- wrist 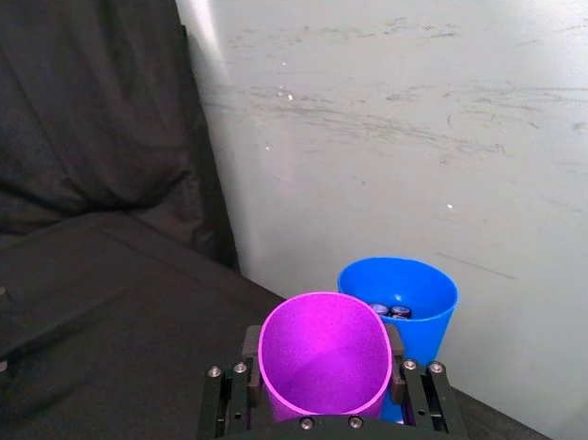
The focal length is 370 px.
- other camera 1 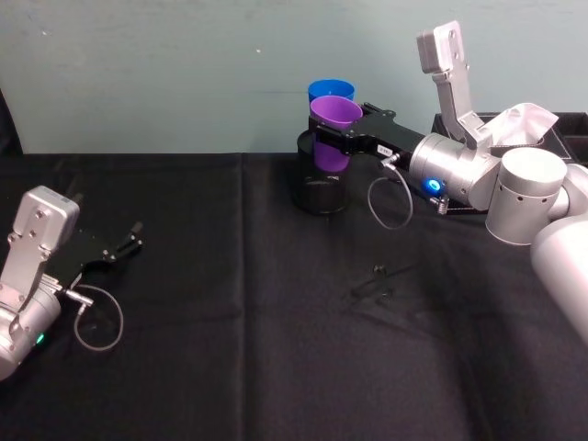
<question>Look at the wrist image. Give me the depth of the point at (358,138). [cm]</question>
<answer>62.1 cm.</answer>
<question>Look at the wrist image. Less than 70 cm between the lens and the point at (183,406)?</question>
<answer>Yes.</answer>
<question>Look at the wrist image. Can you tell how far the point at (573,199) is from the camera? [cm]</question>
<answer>43.7 cm.</answer>
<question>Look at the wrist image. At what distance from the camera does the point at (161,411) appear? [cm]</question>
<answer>34.5 cm.</answer>
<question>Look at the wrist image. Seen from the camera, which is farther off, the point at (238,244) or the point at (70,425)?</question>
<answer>The point at (238,244).</answer>
